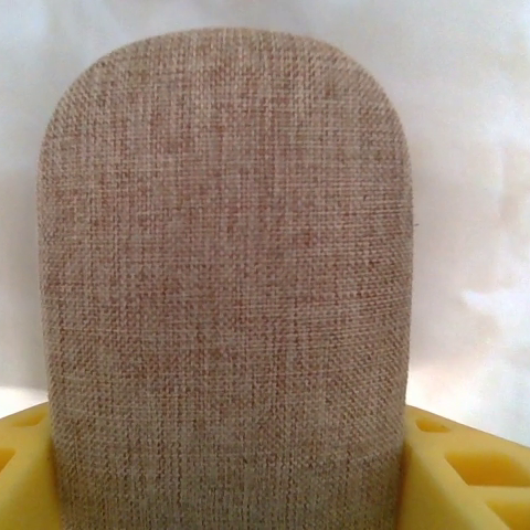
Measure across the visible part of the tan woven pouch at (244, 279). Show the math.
Physical span ≈ 5.9 cm
Endpoints: (40, 279), (411, 279)
Apparent span = 411 - 40 = 371 px
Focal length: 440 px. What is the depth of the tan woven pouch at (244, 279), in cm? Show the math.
Distance from the camera = focal length · physical span / apparent span = 440 · 5.9 / 371 = 7.0 cm
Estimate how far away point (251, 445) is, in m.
0.07
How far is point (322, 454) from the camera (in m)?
0.07
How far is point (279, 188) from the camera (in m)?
0.06
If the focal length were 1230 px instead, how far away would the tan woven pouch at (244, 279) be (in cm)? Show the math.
Distance from the camera = focal length · physical span / apparent span = 1230 · 5.9 / 371 = 19.6 cm
